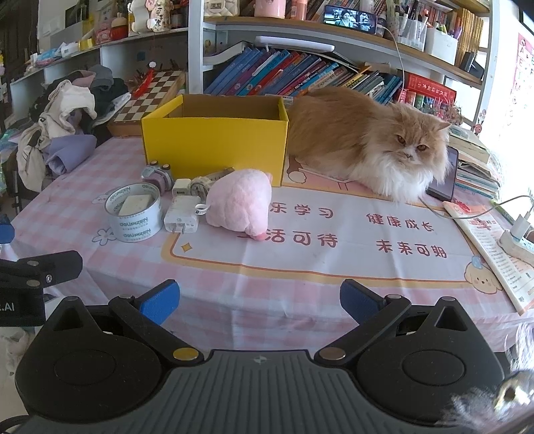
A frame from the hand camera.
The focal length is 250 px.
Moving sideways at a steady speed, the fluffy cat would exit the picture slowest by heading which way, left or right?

left

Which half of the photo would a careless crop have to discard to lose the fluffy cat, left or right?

right

